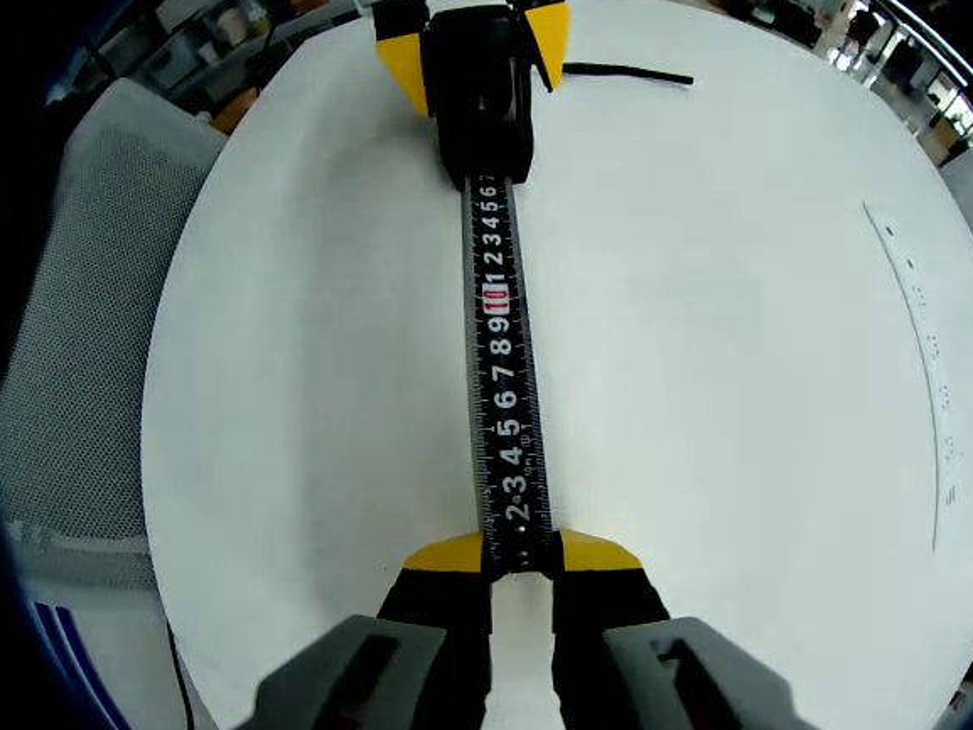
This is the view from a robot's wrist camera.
The span of the black tape measure from edge to edge is 2.4 cm.
Along the camera's viewing axis, the black tape measure is 12.1 cm out.
